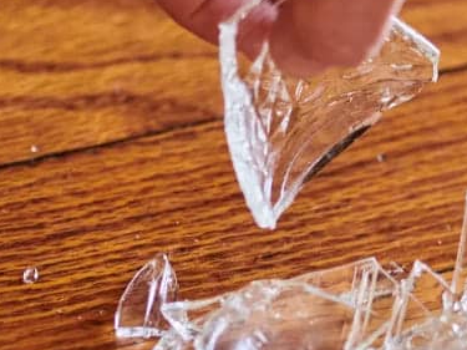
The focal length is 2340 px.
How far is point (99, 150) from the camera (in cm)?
64.0
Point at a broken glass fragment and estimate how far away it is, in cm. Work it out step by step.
Position in the image: (303, 106)
Endpoints: (239, 186), (395, 19)
Size in pixels = √((395 − 239)² + (186 − 19)²) = 229 px
Real size ≈ 6.0 cm
Depth = focal length × real size / size in pixels = 2340 × 6.0 / 229 = 61.3 cm
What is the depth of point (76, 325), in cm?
60.6
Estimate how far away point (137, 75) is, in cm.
65.8
